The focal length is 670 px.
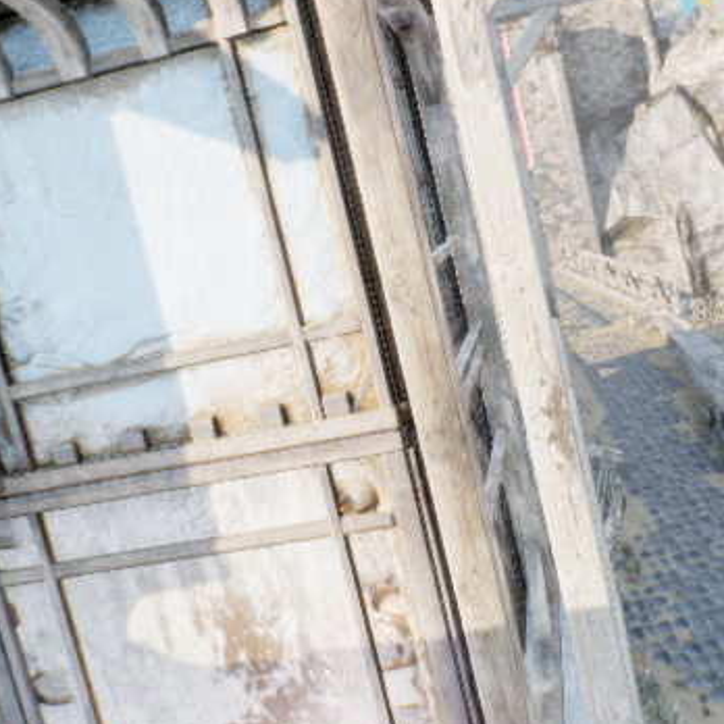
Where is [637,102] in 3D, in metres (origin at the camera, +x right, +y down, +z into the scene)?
(16.84, -15.82, 36.95)

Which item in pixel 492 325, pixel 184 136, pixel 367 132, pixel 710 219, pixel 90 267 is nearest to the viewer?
pixel 367 132

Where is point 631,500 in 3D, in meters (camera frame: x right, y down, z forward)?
(5.33, 2.67, 13.04)

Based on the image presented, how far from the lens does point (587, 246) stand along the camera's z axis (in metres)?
36.7

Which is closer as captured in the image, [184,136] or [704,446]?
[184,136]

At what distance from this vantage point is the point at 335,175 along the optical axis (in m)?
3.74

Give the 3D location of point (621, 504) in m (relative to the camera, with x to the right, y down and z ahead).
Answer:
(3.81, 2.04, 9.72)

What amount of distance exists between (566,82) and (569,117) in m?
4.01

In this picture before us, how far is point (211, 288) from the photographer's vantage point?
4.16 m

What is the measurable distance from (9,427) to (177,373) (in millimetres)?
1236

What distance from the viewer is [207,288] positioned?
417 centimetres

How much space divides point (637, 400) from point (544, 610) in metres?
10.9

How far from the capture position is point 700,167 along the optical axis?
3363cm

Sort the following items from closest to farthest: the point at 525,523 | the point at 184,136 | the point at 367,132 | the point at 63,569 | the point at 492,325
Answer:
the point at 367,132
the point at 184,136
the point at 63,569
the point at 492,325
the point at 525,523

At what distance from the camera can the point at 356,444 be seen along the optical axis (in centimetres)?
413

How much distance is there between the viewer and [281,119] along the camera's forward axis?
3769 millimetres

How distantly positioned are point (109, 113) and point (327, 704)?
3.91m

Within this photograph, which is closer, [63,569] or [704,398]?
[63,569]

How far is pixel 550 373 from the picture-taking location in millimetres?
3571

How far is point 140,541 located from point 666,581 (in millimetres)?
9356

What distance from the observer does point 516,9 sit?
18.0ft

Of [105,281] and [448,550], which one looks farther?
[105,281]

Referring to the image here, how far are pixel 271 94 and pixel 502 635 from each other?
3.38 m
